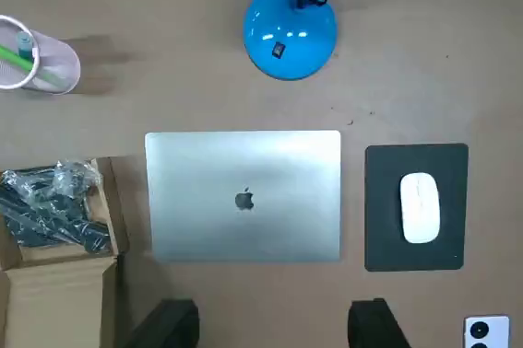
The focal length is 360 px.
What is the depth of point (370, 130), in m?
0.56
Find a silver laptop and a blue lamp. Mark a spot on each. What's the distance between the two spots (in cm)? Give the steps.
Silver laptop: at (237, 196), depth ≈ 56.8 cm
Blue lamp: at (289, 25), depth ≈ 52.5 cm
Offset in the image plane ≈ 26.7 cm
Depth offset = 56.8 - 52.5 = 4.3 cm
Total distance = sqrt(offset in the image plane^2 + depth offset^2) = sqrt(26.7^2 + 4.3^2) = 27.0 cm
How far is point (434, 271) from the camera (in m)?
0.59
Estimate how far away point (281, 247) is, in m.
0.58
